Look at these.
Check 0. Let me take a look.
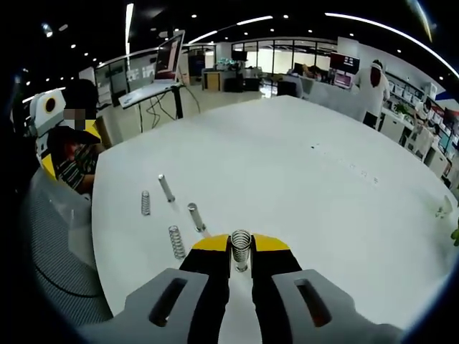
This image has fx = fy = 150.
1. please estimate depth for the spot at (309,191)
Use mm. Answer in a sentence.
The spot at (309,191) is at a depth of 278 millimetres.
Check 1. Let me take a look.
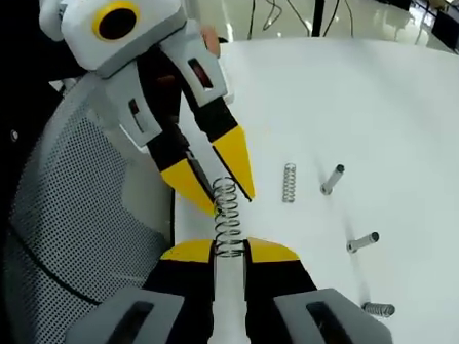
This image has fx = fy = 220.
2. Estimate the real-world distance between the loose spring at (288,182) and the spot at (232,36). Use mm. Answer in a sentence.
Between the loose spring at (288,182) and the spot at (232,36), the distance is 2249 millimetres.
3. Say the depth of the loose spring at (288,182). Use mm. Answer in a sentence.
The z-distance from the camera to the loose spring at (288,182) is 285 millimetres.
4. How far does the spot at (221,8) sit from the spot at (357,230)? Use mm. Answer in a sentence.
The actual distance between the spot at (357,230) and the spot at (221,8) is close to 3255 millimetres.
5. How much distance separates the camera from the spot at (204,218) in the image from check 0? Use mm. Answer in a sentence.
The camera is separated from the spot at (204,218) in the image from check 0 by 238 millimetres.
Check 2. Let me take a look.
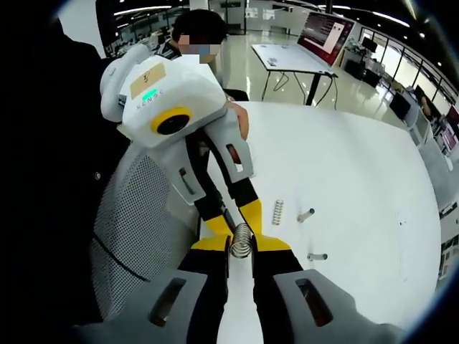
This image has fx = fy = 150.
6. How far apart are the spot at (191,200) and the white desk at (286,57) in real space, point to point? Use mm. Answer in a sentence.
A straight line from the spot at (191,200) to the white desk at (286,57) would be 600 millimetres long.
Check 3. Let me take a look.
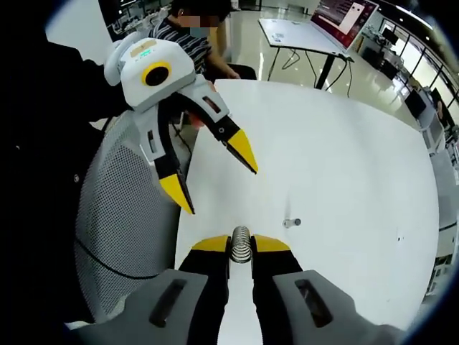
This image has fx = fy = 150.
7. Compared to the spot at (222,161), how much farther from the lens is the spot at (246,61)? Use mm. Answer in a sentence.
In this image, the spot at (246,61) is behind the spot at (222,161) by roughly 1547 millimetres.
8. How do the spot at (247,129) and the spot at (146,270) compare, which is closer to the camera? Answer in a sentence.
In the depth comparison of the spot at (247,129) and the spot at (146,270), the closer one is the spot at (146,270).
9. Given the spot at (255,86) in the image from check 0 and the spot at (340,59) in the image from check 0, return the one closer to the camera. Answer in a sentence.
Out of the spot at (255,86) in the image from check 0 and the spot at (340,59) in the image from check 0, closest to the camera is the spot at (340,59) in the image from check 0.
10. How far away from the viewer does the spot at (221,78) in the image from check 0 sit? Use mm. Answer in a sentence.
The depth of the spot at (221,78) in the image from check 0 is 4412 millimetres.
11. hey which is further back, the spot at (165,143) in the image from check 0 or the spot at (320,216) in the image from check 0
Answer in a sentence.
Measured from the camera, the farther of the spot at (165,143) in the image from check 0 and the spot at (320,216) in the image from check 0 is the spot at (165,143) in the image from check 0.
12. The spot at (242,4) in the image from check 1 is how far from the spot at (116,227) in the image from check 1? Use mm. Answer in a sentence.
The actual distance between the spot at (116,227) in the image from check 1 and the spot at (242,4) in the image from check 1 is close to 3373 millimetres.
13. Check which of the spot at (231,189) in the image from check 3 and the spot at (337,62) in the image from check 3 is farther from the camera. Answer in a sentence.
Measured from the camera, the farther of the spot at (231,189) in the image from check 3 and the spot at (337,62) in the image from check 3 is the spot at (337,62) in the image from check 3.
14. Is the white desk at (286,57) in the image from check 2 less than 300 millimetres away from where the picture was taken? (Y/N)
N
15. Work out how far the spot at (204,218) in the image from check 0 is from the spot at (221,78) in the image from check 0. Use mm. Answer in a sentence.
Between the spot at (204,218) in the image from check 0 and the spot at (221,78) in the image from check 0, the distance is 5203 millimetres.
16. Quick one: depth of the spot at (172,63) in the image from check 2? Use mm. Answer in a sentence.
Relative to the camera, the spot at (172,63) in the image from check 2 sits at a depth of 67 millimetres.
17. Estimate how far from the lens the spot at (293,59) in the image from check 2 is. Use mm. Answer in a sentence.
In camera coordinates, the spot at (293,59) in the image from check 2 has a depth of 437 millimetres.
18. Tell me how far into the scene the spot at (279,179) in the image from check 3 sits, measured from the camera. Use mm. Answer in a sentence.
Judging by eye, the spot at (279,179) in the image from check 3 is 294 millimetres from the camera.
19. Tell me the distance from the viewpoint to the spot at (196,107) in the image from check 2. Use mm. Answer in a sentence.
The distance between the lens and the spot at (196,107) in the image from check 2 is 86 millimetres.
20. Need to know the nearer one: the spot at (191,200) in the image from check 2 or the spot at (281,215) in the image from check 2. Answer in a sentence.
When the spot at (191,200) in the image from check 2 and the spot at (281,215) in the image from check 2 are compared by distance to the camera, the closer is the spot at (191,200) in the image from check 2.
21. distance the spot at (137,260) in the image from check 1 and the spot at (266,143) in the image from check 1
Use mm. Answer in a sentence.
distance from the spot at (137,260) in the image from check 1 to the spot at (266,143) in the image from check 1 is roughly 248 millimetres
